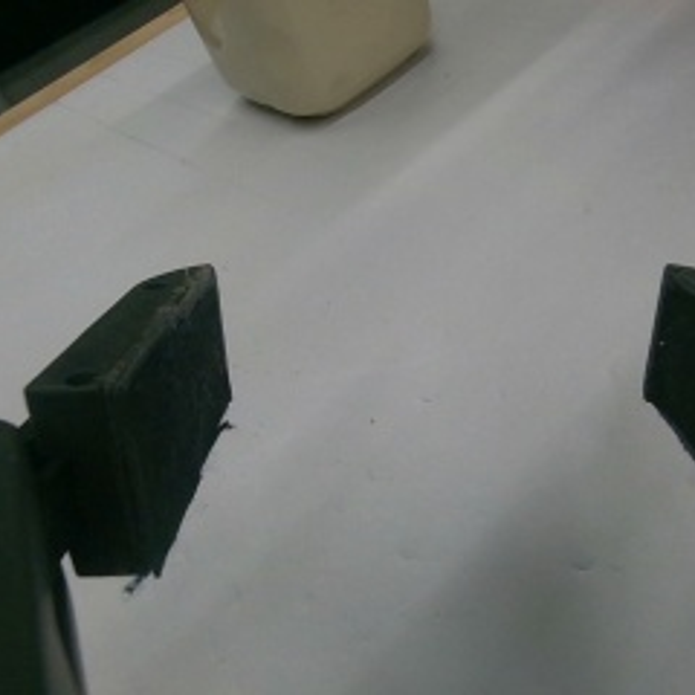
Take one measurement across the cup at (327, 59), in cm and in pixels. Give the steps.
Real size: about 8.5 cm
Edge pixels: (212, 59), (409, 59)
Size in pixels = 409 - 212 = 197 px
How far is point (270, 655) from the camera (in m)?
0.130
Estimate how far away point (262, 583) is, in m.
0.141
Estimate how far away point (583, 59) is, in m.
0.244
